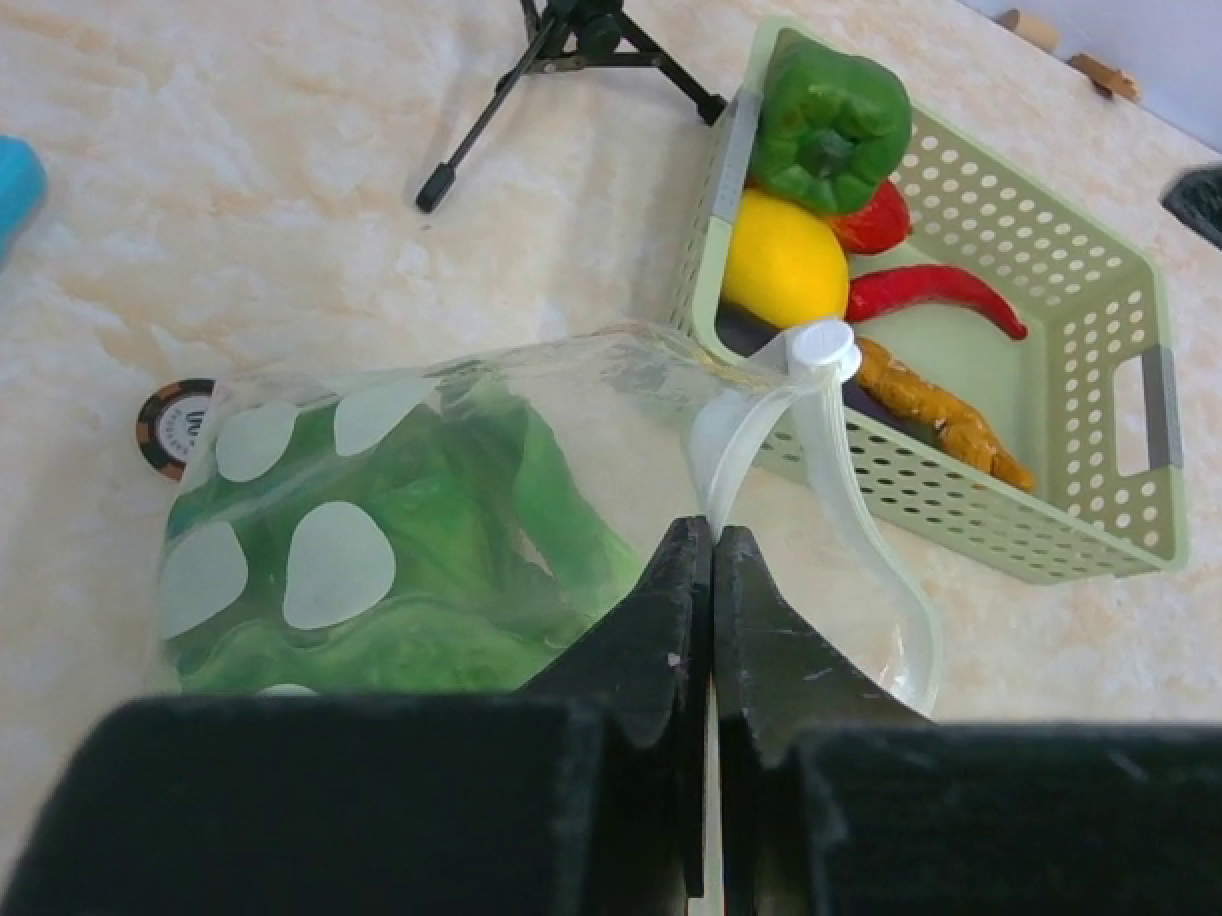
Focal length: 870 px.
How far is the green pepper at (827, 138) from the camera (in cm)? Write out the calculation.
True size ≈ 6.8 cm
Edges: (806, 206), (854, 56)
Size in the image = √((854 − 806)² + (206 − 56)²) = 157 px
Distance = focal length × true size / size in the image = 870 × 6.8 / 157 = 37.7 cm
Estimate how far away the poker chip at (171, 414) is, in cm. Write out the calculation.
True size ≈ 3.3 cm
Edges: (152, 467), (184, 380)
Size in the image = √((184 − 152)² + (467 − 380)²) = 93 px
Distance = focal length × true size / size in the image = 870 × 3.3 / 93 = 30.9 cm
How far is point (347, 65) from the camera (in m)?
0.395
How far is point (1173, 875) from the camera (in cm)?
3.0
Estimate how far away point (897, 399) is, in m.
0.432
